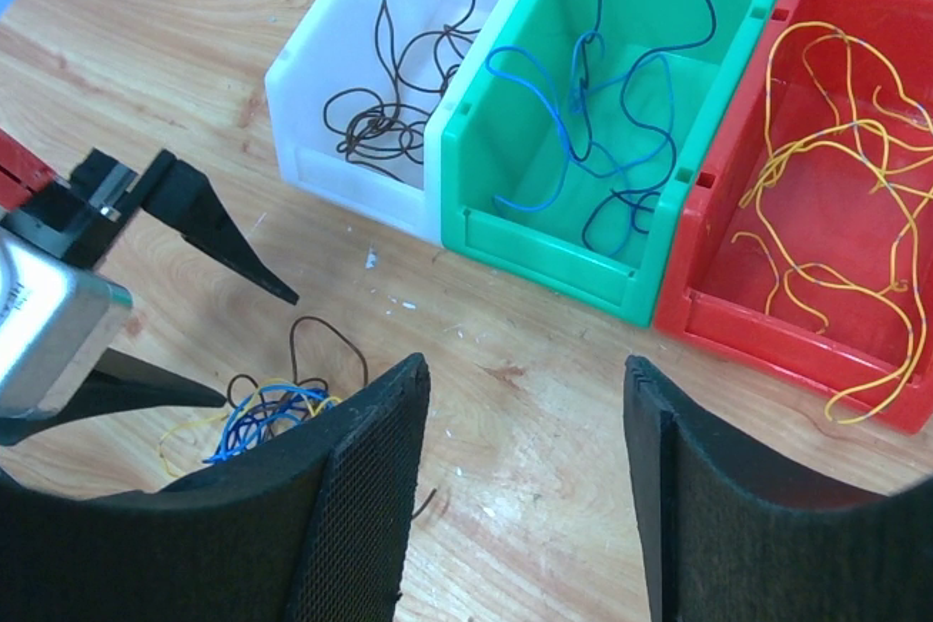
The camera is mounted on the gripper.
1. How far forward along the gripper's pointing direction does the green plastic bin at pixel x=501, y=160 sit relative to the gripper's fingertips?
18.7 centimetres
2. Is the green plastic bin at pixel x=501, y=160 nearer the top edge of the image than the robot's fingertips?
yes
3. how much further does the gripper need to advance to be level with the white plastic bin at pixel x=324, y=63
25.0 centimetres
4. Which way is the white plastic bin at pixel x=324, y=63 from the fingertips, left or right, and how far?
left 12.8 centimetres
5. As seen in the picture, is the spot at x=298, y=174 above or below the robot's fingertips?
above
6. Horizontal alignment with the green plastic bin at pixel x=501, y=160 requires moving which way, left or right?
left
